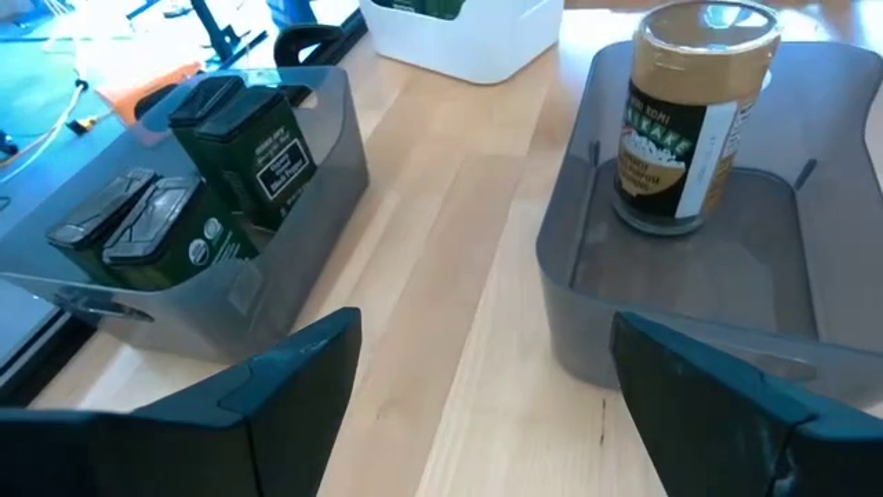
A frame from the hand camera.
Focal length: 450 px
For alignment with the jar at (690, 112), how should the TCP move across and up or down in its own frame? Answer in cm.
10.1 centimeters right, 4.7 centimeters up.
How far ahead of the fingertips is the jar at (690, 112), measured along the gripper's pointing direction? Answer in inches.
Around 4.5 inches.
